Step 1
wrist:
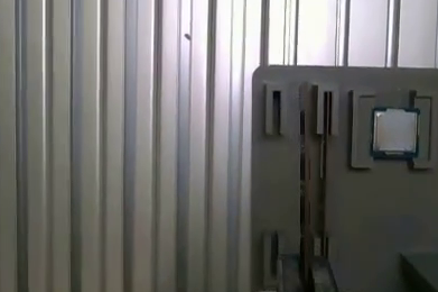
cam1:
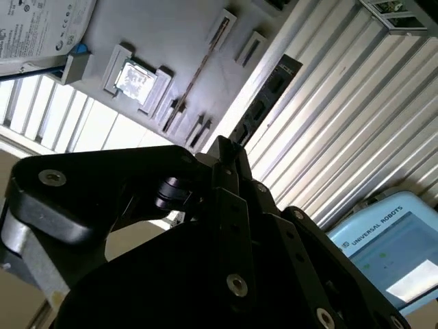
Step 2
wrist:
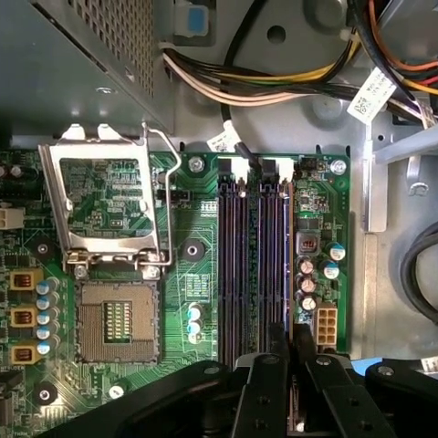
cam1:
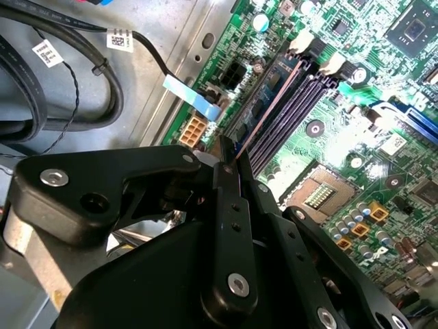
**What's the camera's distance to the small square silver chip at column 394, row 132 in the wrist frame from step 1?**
32.0cm

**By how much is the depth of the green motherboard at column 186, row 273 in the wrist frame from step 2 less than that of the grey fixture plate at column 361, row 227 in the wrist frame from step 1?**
15.1cm

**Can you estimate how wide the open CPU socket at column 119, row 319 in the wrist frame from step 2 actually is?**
4.1cm

